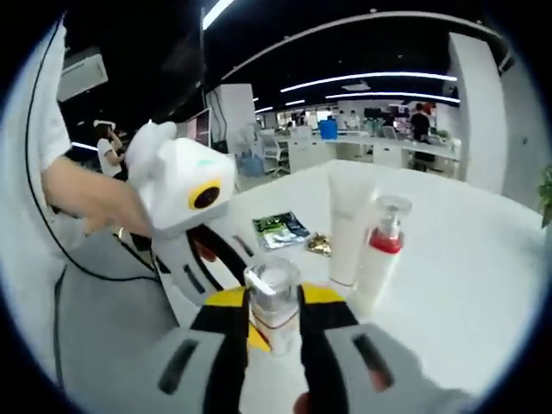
Input: For the log: distance between the spot at (391, 129) and the spot at (330, 323)?
A. 287.3 inches B. 147.4 inches C. 559.9 inches
Output: B
Input: Camera-to-spot at (281, 254) range?
A. 14.3 inches B. 22.9 inches C. 36.8 inches
Output: A
Input: which is deeper the spot at (377, 120) or the spot at (330, 323)
A. the spot at (377, 120) B. the spot at (330, 323)
Output: A
Input: Looking at this photo, what's the depth of the spot at (391, 129)?
A. 14.8 inches B. 55.0 inches C. 28.5 inches D. 106.2 inches
Output: D
Input: is the spot at (339, 215) more distant from the lens than the spot at (165, 223)
A. Yes B. No
Output: A
Input: Determine whether the spot at (323, 307) is positioned at a distance of less than 6.3 inches from the camera.
A. No B. Yes
Output: B
Input: How far is it from the spot at (323, 307) over to the spot at (377, 120)?
A. 200.7 inches B. 122.9 inches C. 327.8 inches D. 535.5 inches
Output: A
